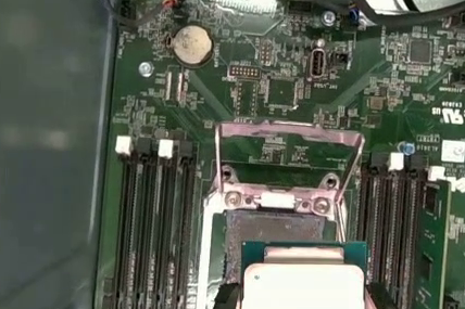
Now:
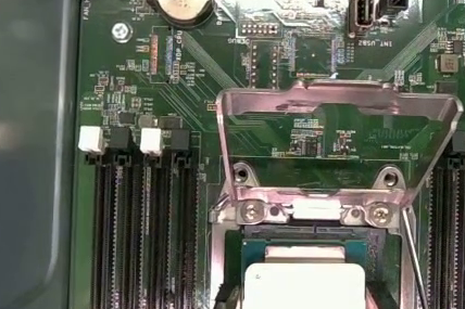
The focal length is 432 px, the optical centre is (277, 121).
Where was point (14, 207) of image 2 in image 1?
[73, 189]
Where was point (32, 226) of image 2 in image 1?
[81, 203]
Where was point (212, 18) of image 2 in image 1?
[211, 62]
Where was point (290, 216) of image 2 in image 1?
[259, 204]
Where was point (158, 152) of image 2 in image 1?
[170, 156]
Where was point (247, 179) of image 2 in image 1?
[230, 177]
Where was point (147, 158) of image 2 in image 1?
[160, 160]
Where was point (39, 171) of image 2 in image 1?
[87, 166]
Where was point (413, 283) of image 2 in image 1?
hidden
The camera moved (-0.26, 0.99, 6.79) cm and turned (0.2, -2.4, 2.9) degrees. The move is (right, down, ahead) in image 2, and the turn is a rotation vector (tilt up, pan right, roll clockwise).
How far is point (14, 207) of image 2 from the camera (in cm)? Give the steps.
Match in image 1: (73, 189)
Lens distortion: small
Corrected for the turn = (73, 189) rotated by (-0.2, 2.4, -2.9) degrees = (98, 199)
Disparity in x = 98 - 14 = 84 px
Pixels from centre = 98 - 277 = -179 px
Depth = (focal length × move right - pixels from centre × move ahead) / disparity = (432 × (-0.26) - (-179) × 6.79) / 84 = (-112.32 - (-1215.41)) / 84 = 1103.09 / 84 = 13.1 cm
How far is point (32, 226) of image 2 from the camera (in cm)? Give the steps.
Match in image 1: (81, 203)
Lens distortion: small
Corrected for the turn = (81, 203) rotated by (-0.2, 2.4, -2.9) degrees = (107, 212)
Disparity in x = 107 - 32 = 75 px
Pixels from centre = 107 - 277 = -170 px
Depth = (focal length × move right - pixels from centre × move ahead) / disparity = (432 × (-0.26) - (-170) × 6.79) / 75 = (-112.32 - (-1154.3)) / 75 = 1041.98 / 75 = 13.9 cm
